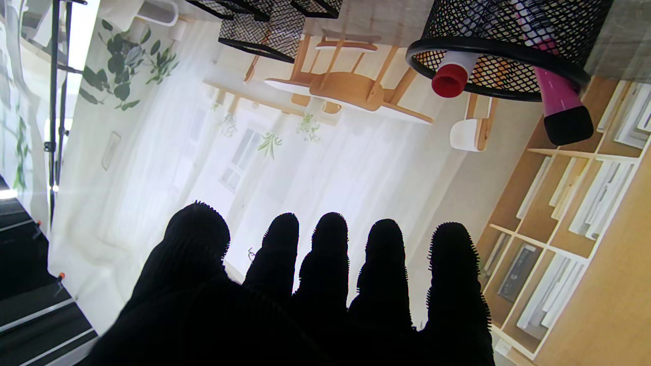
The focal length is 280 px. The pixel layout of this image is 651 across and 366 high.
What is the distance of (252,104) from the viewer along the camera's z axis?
690 millimetres

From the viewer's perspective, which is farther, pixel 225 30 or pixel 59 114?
pixel 59 114

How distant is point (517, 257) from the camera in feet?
1.159

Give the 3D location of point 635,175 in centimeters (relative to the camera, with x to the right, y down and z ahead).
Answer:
(36.3, -1.3, 31.0)

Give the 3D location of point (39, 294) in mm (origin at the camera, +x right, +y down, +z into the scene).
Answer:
(-2178, 843, 2131)

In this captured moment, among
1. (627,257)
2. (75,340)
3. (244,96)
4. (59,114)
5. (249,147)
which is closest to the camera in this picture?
(627,257)

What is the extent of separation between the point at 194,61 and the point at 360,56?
22.09 inches

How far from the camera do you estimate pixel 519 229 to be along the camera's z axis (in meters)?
0.356

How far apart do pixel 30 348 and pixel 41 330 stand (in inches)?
4.81

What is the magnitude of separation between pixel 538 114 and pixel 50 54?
171.5 centimetres

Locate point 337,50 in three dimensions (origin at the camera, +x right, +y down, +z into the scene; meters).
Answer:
(0.040, -0.275, 0.557)

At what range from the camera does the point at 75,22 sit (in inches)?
42.95

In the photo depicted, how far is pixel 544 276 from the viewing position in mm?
337

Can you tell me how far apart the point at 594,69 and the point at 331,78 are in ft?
1.265

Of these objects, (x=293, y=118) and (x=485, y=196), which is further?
(x=293, y=118)

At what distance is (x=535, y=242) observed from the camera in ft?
1.133

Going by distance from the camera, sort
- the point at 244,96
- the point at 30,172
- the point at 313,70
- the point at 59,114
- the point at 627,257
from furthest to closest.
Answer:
1. the point at 30,172
2. the point at 59,114
3. the point at 244,96
4. the point at 313,70
5. the point at 627,257

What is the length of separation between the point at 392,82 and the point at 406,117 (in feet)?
0.234

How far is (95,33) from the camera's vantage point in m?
1.060

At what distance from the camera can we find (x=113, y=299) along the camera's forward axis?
2.872 ft

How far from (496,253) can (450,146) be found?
0.161 m

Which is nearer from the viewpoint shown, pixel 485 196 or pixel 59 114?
pixel 485 196

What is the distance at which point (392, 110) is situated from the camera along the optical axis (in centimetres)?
46.9
